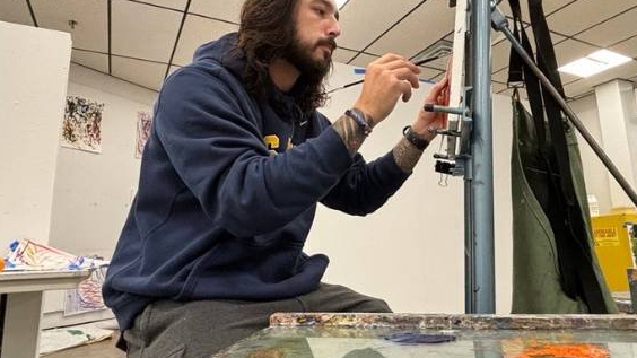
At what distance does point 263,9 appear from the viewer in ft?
3.05

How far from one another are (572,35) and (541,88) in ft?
9.71

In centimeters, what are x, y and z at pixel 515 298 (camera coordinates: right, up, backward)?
(38, -23, -84)

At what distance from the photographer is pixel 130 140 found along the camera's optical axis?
4.09 m

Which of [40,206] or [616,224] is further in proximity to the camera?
[616,224]

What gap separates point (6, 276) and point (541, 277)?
1418 millimetres

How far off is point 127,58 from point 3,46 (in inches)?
77.4

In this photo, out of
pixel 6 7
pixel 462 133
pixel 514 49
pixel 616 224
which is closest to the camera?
pixel 462 133

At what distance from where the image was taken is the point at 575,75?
13.2 feet

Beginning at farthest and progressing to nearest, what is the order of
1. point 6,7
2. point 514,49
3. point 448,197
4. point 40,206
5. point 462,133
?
point 6,7 → point 448,197 → point 40,206 → point 514,49 → point 462,133

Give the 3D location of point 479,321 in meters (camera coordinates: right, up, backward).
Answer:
(0.22, -0.19, -0.59)

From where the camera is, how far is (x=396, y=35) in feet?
10.5

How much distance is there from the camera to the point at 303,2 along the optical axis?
94 centimetres

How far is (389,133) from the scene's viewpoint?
7.52 feet

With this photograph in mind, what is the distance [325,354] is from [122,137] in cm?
406

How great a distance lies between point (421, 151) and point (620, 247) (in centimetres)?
333

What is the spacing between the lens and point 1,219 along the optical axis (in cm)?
167

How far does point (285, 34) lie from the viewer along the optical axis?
0.92 m

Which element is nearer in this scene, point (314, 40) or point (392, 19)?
point (314, 40)

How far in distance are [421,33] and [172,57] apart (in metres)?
2.06

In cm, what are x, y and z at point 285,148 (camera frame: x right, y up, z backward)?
(-7, 7, -93)

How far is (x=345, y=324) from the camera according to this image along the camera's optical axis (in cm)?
61

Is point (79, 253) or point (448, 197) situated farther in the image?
point (79, 253)
